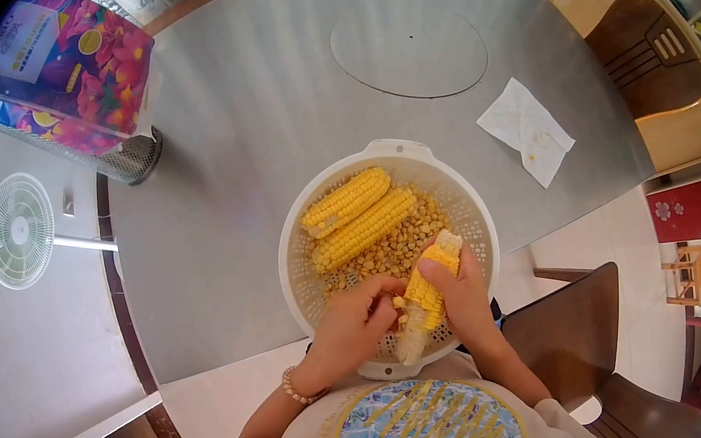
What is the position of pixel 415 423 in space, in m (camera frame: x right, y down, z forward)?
(0.049, 0.160, 0.179)

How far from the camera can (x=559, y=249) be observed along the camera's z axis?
93.1 centimetres

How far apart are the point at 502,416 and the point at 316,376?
176 millimetres

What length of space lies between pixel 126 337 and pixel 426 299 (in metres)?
1.403

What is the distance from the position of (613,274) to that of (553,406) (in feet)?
1.972

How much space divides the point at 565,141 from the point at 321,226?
1.483 ft

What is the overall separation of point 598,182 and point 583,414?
150.5 cm

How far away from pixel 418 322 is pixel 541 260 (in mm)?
968

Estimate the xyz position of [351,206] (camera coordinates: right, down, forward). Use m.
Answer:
(0.001, -0.014, 0.319)

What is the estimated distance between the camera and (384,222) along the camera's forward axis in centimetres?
33.5

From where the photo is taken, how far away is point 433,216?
1.231 ft

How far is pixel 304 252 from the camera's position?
360 millimetres

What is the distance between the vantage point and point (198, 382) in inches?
38.64

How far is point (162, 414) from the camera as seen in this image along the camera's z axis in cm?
96.7

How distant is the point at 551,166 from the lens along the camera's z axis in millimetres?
391

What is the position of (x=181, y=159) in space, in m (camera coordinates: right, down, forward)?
(-0.313, -0.119, 0.455)

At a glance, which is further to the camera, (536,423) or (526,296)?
(526,296)

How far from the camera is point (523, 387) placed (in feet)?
0.775

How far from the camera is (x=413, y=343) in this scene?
0.258 m
